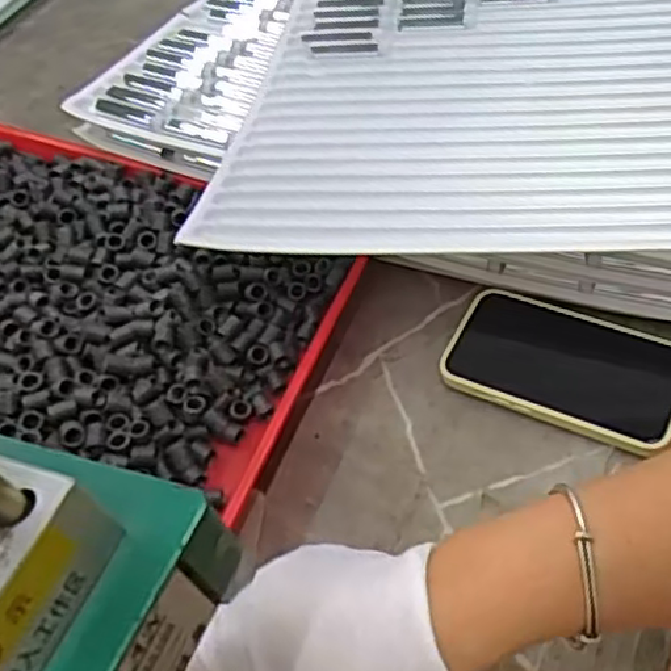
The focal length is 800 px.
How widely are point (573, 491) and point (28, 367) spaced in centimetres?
34.2

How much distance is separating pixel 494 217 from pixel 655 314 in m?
0.127

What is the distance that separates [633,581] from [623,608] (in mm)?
13

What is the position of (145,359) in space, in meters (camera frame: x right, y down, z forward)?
(-0.110, 0.010, 0.540)

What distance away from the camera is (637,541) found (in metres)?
0.329

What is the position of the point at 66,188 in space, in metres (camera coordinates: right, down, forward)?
(-0.186, -0.110, 0.624)

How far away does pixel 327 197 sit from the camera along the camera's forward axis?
1.646 ft

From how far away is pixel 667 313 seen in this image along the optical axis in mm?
483

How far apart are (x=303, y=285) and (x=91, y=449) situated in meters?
0.158

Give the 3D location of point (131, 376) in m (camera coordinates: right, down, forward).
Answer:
(-0.116, 0.020, 0.537)

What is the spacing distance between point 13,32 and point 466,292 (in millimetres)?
630

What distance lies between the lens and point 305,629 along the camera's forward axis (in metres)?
0.326

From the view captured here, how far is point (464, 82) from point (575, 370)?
0.741ft

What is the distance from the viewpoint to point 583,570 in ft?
1.092

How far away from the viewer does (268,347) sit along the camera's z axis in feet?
1.790

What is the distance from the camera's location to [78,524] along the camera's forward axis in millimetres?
204

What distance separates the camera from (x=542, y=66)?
0.554 meters

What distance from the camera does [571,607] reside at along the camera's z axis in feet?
1.092
